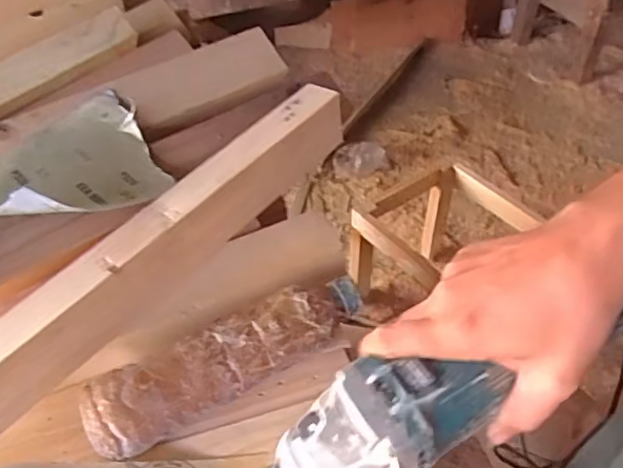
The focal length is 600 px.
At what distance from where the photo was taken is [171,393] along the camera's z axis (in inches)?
16.05

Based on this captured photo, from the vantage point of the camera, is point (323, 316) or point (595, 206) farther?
point (323, 316)

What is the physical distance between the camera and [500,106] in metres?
2.704

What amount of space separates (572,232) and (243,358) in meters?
0.232

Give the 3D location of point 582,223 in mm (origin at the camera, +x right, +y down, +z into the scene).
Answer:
(146, -6, 330)

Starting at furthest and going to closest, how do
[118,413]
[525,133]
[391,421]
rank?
1. [525,133]
2. [118,413]
3. [391,421]

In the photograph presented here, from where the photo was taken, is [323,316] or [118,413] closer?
[118,413]

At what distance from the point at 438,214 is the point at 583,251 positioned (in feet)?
5.193

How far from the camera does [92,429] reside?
393mm

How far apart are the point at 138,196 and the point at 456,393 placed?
299 mm

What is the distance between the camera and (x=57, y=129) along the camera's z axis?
0.515m

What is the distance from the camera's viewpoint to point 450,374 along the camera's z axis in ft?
1.091

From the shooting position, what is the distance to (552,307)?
0.313 m

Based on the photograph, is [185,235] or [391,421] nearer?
[391,421]

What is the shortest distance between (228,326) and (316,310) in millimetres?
68

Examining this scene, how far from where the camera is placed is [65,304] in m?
0.422

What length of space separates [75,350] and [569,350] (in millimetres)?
333

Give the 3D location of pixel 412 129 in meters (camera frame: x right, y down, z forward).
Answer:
(0.430, -0.445, 2.592)

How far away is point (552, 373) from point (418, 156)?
2233mm

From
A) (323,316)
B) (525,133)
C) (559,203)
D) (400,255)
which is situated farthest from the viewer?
(525,133)

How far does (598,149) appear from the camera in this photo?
241.1cm

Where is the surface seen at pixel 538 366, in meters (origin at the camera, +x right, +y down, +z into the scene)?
(0.120, 0.070, 0.322)

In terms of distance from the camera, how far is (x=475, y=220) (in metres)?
2.148
